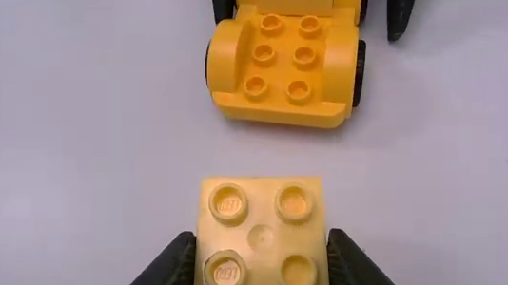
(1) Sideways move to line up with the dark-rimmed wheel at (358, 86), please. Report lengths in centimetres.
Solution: 3.4 to the right
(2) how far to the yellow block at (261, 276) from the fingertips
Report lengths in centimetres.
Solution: 1.1
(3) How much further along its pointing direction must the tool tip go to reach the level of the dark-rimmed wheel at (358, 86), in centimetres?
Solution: 5.6
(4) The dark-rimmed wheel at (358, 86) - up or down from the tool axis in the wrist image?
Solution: up
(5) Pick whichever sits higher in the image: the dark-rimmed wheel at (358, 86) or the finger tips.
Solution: the dark-rimmed wheel at (358, 86)
